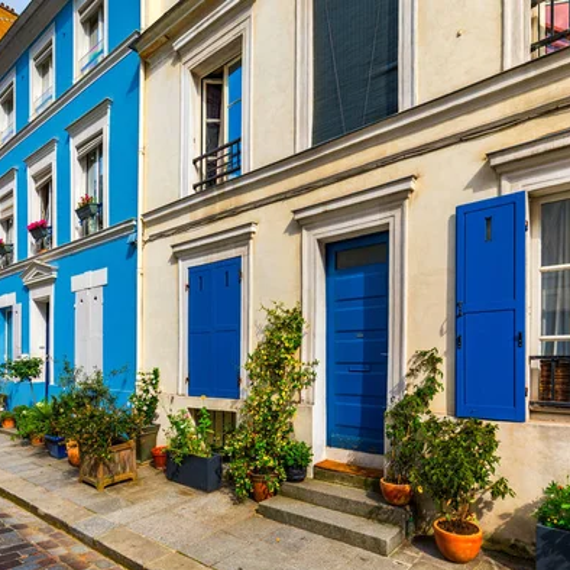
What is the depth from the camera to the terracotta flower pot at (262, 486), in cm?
548.0
